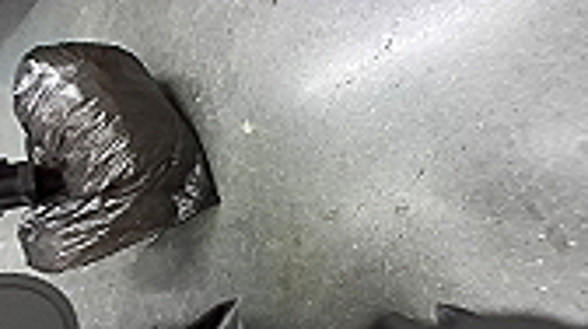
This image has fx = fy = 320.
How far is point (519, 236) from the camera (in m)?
0.282
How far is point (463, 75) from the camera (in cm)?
30.7
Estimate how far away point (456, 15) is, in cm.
31.0
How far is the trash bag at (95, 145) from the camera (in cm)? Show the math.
Physical size ≈ 27.6 cm
Endpoints: (61, 42), (128, 245)
Apparent size = √((128 - 61)² + (245 - 42)²) = 214 px
Distance = focal length × physical size / apparent size = 320 × 27.6 / 214 = 41.3 cm
